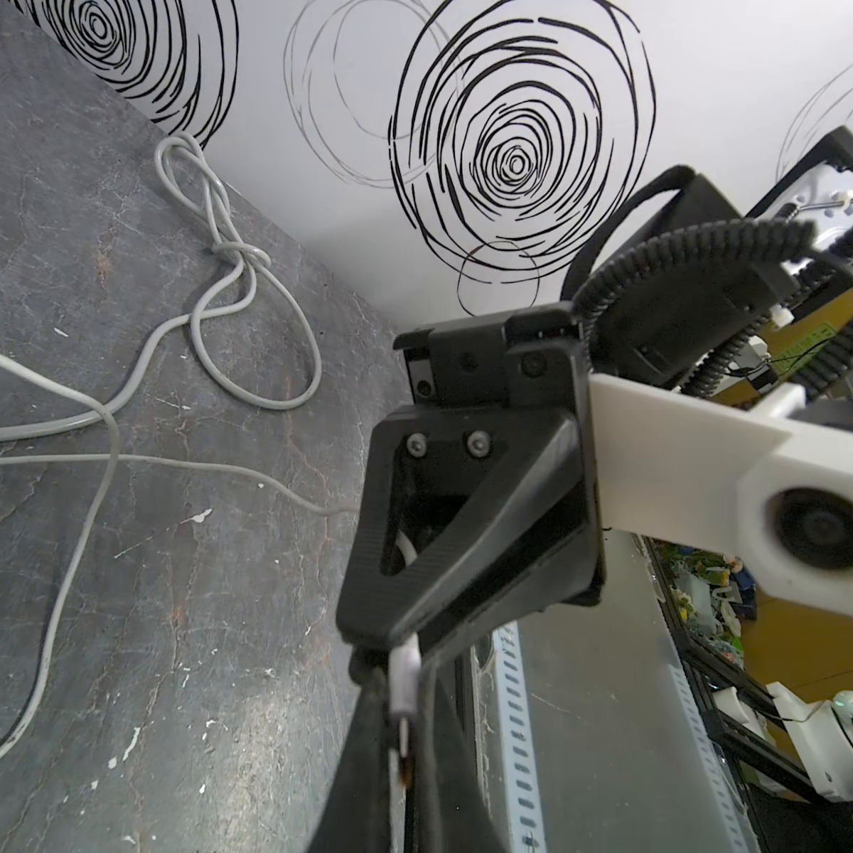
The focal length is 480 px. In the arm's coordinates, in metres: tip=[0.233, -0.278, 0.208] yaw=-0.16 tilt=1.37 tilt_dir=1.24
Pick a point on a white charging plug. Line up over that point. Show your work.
White charging plug: pixel (405, 676)
Where the gripper would land: below the picture
Offset right in the picture ~ -0.003 m
Offset up in the picture ~ 0.002 m
Picture right, in the arm's axes = (cos(yaw), sin(yaw)) = (cos(-0.16), sin(-0.16)) = (0.987, -0.159)
Picture up, in the arm's axes = (-sin(yaw), cos(yaw)) = (0.159, 0.987)
Move = offset right * picture right + offset up * picture up = -0.003 * (0.987, -0.159) + 0.002 * (0.159, 0.987) = (-0.003, 0.002) m
Target = tip + move = (0.233, -0.278) + (-0.003, 0.002) = (0.230, -0.276) m
Distance to move = sqrt((-0.003)**2 + 0.002**2) = 0.004 m
Already lined up (within 0.02 m)? 0.004 < 0.02, so yes
